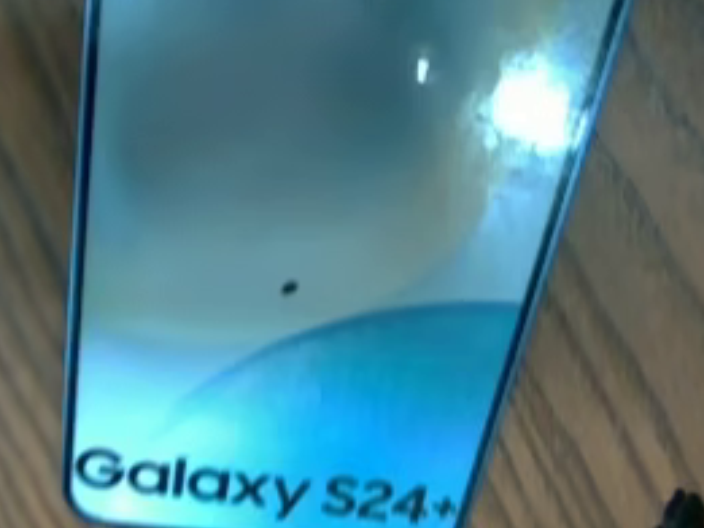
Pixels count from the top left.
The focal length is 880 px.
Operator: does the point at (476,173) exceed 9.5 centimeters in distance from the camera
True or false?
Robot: True.
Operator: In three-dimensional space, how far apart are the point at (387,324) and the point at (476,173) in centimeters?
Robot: About 2.9 centimeters.
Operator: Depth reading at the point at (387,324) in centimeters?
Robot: About 14.6 centimeters.
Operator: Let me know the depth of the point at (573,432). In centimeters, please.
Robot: About 17.1 centimeters.
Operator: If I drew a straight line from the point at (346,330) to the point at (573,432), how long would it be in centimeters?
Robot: About 5.3 centimeters.
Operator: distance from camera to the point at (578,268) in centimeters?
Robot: About 15.6 centimeters.
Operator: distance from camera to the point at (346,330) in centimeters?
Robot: About 14.6 centimeters.
